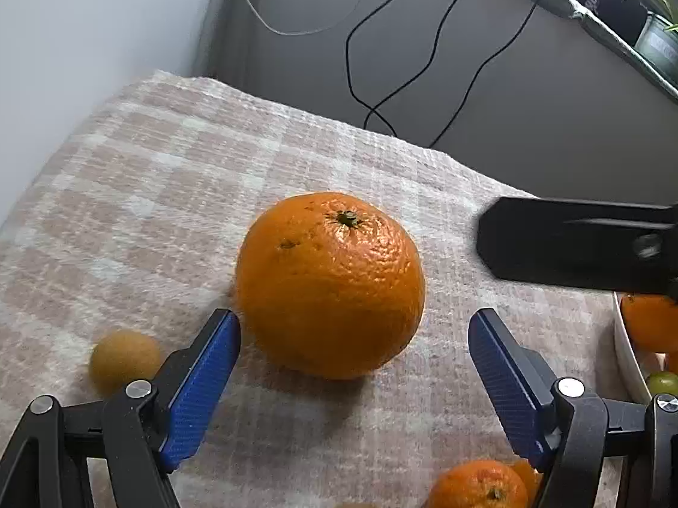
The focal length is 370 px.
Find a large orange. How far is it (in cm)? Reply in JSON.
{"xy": [330, 283], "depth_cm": 11.0}
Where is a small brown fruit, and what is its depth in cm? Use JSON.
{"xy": [126, 354], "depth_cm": 9.7}
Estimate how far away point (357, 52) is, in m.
0.478
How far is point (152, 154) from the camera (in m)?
0.185
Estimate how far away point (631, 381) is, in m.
0.171
